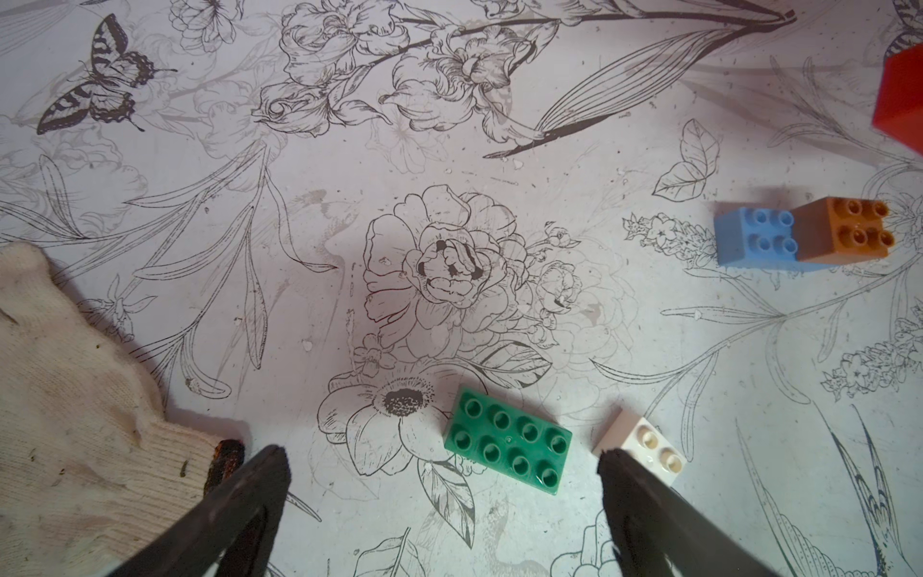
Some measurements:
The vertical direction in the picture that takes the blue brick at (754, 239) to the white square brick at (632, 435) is down.
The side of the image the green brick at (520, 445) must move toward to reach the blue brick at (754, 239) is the right.
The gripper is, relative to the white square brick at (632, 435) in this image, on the left.
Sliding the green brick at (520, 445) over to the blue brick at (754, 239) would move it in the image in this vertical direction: up.
